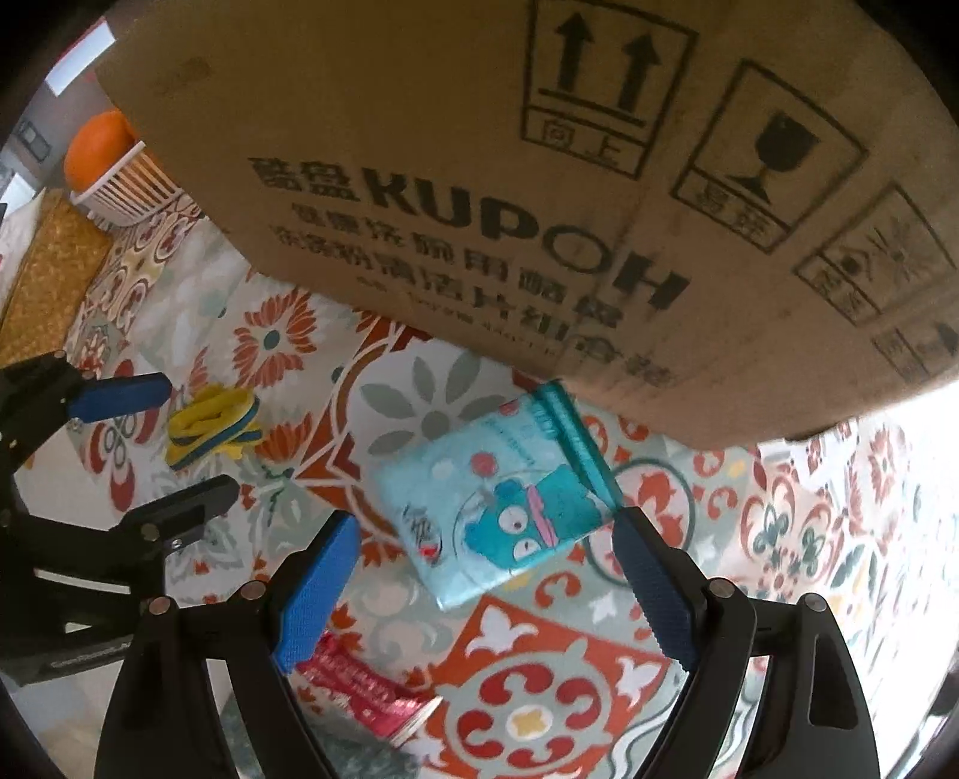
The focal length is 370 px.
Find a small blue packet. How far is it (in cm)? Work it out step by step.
Position in the image: (478, 504)
Edges: (403, 545), (593, 441)
Apparent size = √((593 − 403)² + (545 − 441)²) = 217 px
Physical size ≈ 6.9 cm
Depth = focal length × physical size ÷ apparent size = 370 × 6.9 ÷ 217 = 11.8 cm
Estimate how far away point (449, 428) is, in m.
0.14
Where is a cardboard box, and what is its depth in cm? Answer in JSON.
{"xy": [697, 212], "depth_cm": 3.9}
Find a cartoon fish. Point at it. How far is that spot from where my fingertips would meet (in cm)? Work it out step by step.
Where the fingertips would meet: pixel (488, 514), depth ≈ 12.9 cm
Cartoon fish: pixel (527, 520), depth ≈ 11.0 cm
Ahead = object depth − fingertip depth = 11.0 − 12.9 = -1.9 cm
Right of the fingertips ≈ 1.2 cm
Down from the fingertips ≈ -0.4 cm
Total distance = √(ahead² + right² + down²) = √((-1.9)² + 1.2² + (-0.4)²) = 2.3 cm
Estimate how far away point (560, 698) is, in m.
0.12
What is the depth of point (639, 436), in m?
0.14
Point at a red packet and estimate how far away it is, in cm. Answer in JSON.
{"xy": [371, 699], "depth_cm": 10.4}
